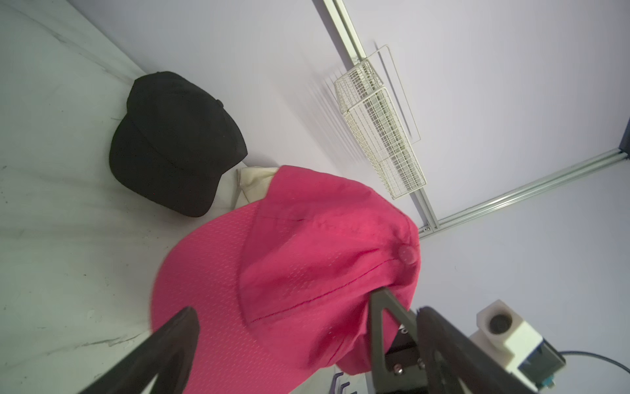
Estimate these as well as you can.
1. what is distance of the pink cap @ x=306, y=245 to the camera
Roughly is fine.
About 189 mm from the camera.
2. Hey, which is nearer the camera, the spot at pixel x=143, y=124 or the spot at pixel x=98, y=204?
The spot at pixel x=98, y=204 is nearer.
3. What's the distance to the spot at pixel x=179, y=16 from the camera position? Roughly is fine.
438 mm, roughly.
